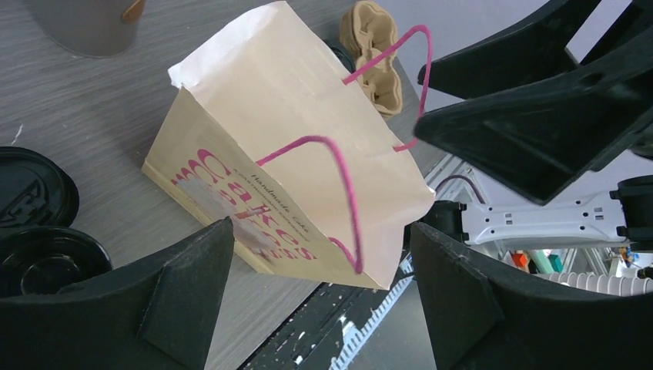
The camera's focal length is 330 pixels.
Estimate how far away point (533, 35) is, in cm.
20.4
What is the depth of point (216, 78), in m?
0.23
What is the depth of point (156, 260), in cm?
9.5
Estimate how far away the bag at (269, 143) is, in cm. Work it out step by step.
Actual size ≈ 21.6 cm
Edges: (186, 58), (394, 271)
Apparent size = sqrt((394 - 186)^2 + (271 - 58)^2) = 298 px
Depth = focal length * actual size / apparent size = 330 * 21.6 / 298 = 23.9 cm
